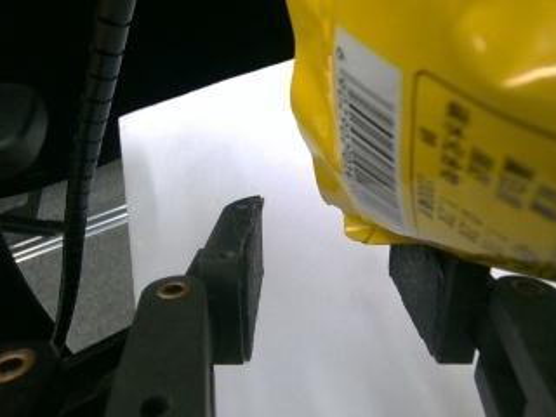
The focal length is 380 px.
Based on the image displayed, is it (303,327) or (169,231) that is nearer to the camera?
(303,327)

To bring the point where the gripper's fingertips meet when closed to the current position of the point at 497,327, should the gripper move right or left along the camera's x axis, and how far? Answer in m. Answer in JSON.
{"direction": "right", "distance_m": 0.026}

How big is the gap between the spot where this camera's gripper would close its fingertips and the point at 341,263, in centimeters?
10.3

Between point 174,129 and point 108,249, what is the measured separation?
3.009 feet

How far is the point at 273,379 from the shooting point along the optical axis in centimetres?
17.7

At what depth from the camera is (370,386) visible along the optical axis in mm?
167

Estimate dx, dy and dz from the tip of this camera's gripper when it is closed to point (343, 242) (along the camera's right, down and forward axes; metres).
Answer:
(0.023, 0.013, 0.107)

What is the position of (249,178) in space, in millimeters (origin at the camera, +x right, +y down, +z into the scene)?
(-19, -21, 265)

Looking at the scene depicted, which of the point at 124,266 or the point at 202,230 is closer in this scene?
the point at 202,230

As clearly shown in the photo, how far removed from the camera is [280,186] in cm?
25.5

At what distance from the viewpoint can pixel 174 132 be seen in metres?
0.314

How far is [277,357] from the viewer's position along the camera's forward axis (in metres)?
0.184

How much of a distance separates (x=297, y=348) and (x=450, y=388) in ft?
0.231

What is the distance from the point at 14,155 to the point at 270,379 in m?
0.169

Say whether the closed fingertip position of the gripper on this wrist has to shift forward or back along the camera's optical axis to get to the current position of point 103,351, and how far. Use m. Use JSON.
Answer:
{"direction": "back", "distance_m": 0.044}

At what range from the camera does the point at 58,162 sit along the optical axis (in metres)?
1.109

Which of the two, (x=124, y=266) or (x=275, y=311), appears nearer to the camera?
(x=275, y=311)

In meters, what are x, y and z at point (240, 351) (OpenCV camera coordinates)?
(-0.008, 0.030, 0.081)

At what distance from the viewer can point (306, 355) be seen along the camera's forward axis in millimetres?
181

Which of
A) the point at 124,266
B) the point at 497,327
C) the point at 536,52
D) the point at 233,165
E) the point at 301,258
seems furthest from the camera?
the point at 124,266

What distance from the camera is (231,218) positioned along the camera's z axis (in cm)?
9.4

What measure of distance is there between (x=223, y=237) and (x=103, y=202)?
1290mm

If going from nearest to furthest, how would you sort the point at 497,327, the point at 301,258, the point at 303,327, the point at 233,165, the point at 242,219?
the point at 497,327 < the point at 242,219 < the point at 303,327 < the point at 301,258 < the point at 233,165

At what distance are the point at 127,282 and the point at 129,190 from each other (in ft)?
2.730

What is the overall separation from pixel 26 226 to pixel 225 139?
110.1 centimetres

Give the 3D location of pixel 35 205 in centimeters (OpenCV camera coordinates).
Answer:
(-76.6, -0.8, 123.2)

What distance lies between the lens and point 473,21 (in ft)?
0.128
